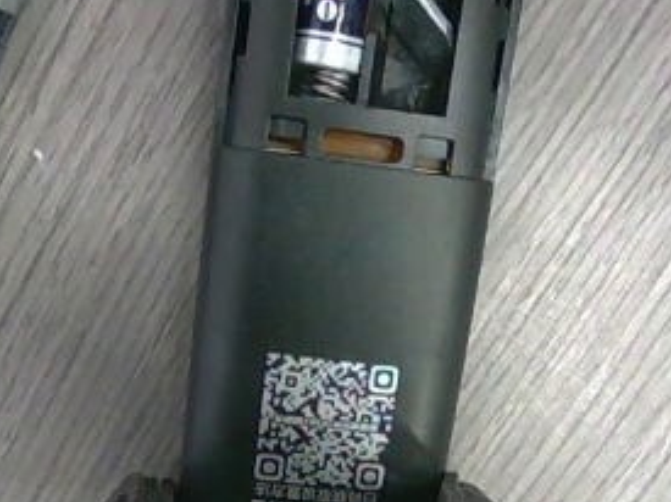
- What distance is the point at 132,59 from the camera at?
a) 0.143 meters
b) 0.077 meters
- a
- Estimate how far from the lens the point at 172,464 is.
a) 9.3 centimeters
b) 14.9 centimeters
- b
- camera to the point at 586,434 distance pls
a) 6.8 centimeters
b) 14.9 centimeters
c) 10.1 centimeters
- b
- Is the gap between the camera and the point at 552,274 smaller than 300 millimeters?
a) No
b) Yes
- b
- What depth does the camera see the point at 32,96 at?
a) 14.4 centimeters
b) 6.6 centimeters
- a
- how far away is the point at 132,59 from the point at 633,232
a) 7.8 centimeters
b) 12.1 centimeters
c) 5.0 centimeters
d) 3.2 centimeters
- a
